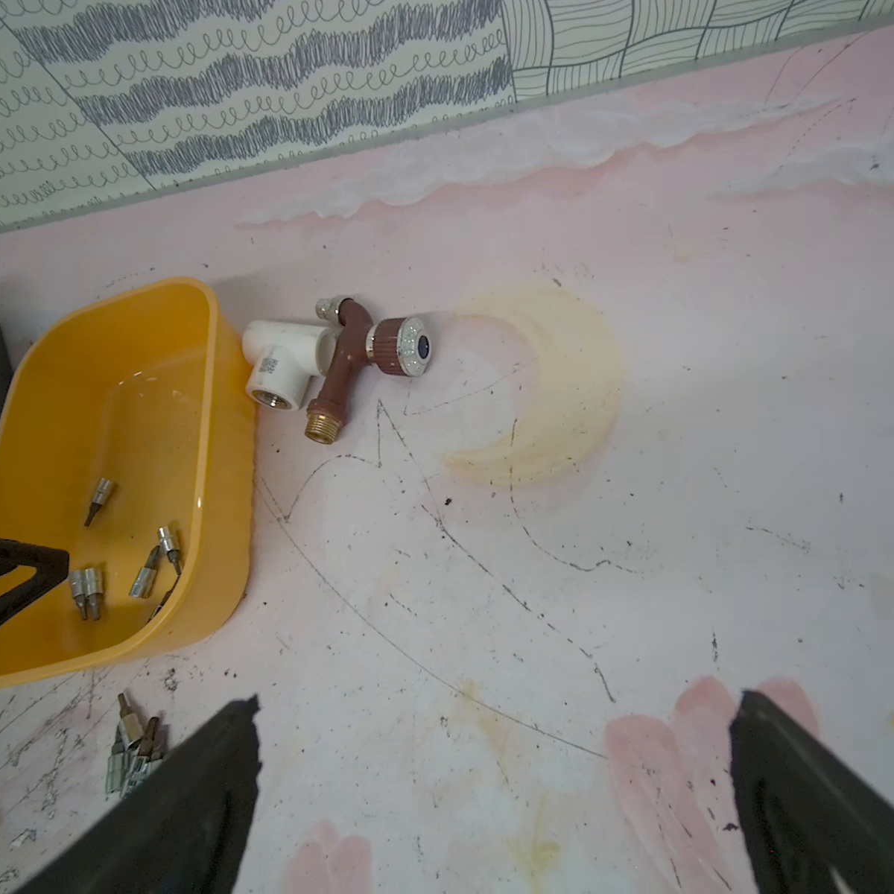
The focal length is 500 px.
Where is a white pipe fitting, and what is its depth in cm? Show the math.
Location: (284, 349)
Edge pixels: (251, 363), (327, 369)
Apparent span = sqrt((327 - 251)^2 + (369 - 363)^2) = 76 px
Physical span ≈ 5.2 cm
Distance = focal length * physical span / apparent span = 500 * 5.2 / 76 = 34.2 cm
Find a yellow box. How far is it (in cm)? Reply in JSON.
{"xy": [130, 404], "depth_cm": 40.9}
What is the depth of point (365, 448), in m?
0.35
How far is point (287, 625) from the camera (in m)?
0.31
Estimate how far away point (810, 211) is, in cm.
35.0
